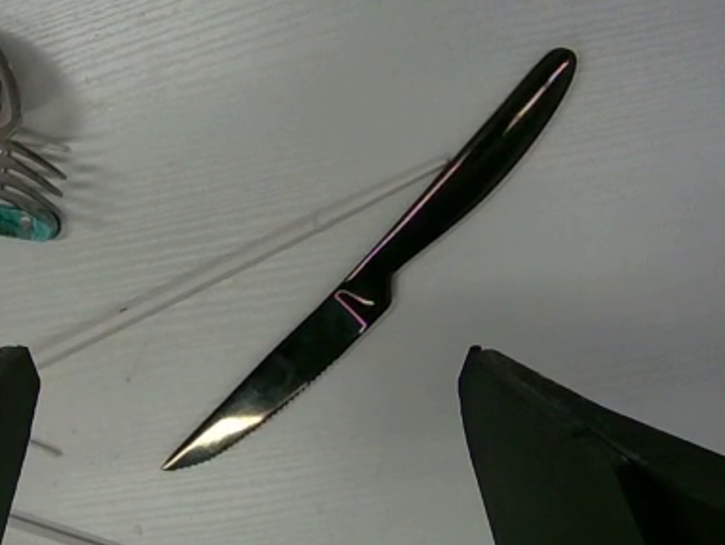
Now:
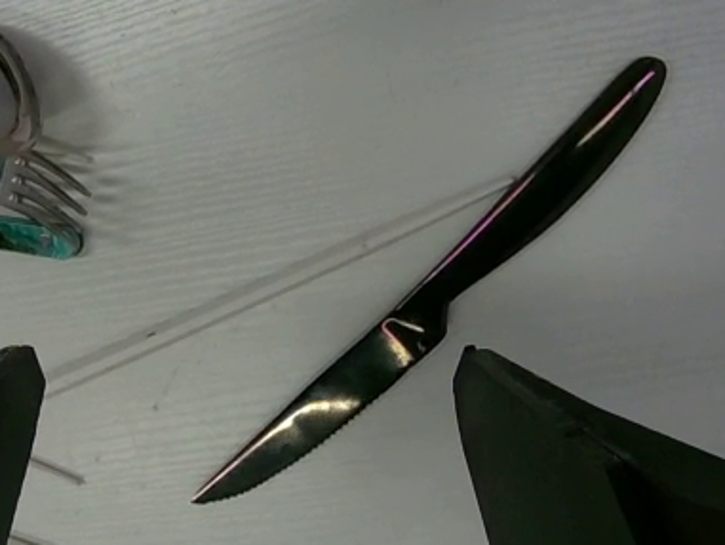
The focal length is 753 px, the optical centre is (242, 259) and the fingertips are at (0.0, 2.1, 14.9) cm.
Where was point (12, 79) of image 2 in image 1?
out of view
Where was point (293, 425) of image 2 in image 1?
[254, 393]
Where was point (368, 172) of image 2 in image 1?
[318, 156]
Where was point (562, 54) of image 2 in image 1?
[486, 47]
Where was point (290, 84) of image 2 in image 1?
[246, 78]
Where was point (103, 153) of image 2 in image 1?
[79, 143]
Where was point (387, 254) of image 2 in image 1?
[336, 231]
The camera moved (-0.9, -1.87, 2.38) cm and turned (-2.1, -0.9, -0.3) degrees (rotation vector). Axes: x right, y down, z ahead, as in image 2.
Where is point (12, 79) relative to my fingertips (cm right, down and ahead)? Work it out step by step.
In image 1: out of view, so can't triangulate
Depth ≈ 24.7 cm
Right of the camera = (x - centre x) * depth / focal length = (12 - 242) * 24.7 / 753 = -7.5 cm
Down from the camera = (y - centre y) * depth / focal length = (79 - 259) * 24.7 / 753 = -5.9 cm
From the fingertips = (right, down, depth) - fingertips = (-7.5, -5.9, 24.7) - (0.0, 2.1, 14.9) = (-7.5, -8.0, 9.8) cm
Between the fingers? no
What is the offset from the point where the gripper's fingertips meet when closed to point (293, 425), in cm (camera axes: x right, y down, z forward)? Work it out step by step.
In image 1: (254, 393)
Lens distortion: small
With the camera's turn undone = (254, 393) rotated by (2.1, 0.9, 0.3) degrees = (265, 365)
Parallax in y = 365 - 425 = -60 px
Pixels from centre = 365 - 259 = 106 px
Depth = (focal length * move down - pixels from centre * move ahead) / parallax = (753 * (-1.87) - 106 * 2.38) / (-60) = (-1408.11 - 252.28) / (-60) = -1660.39 / (-60) = 27.7 cm
Right of the camera = (x - centre x) * depth / focal length = (293 - 242) * 27.7 / 753 = 1.9 cm
Down from the camera = (y - centre y) * depth / focal length = (425 - 259) * 27.7 / 753 = 6.1 cm
From the fingertips = (right, down, depth) - fingertips = (1.9, 6.1, 27.7) - (0.0, 2.1, 14.9) = (1.9, 4.0, 12.8) cm
Between the fingers? no
